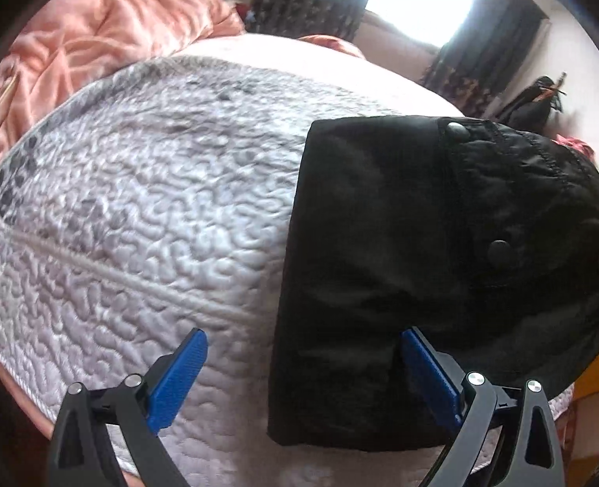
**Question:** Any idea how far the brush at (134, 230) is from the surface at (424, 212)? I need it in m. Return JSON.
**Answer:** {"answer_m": null}

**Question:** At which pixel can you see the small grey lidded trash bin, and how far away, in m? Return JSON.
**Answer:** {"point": null, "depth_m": null}

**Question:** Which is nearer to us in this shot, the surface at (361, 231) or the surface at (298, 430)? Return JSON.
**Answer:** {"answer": "surface at (298, 430)"}

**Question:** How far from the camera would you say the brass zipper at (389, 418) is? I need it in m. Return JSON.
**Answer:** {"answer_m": null}

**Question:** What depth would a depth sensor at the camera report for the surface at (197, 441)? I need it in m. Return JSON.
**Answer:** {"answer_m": 0.122}

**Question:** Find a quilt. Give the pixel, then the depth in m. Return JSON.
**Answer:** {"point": [147, 228], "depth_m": 0.200}

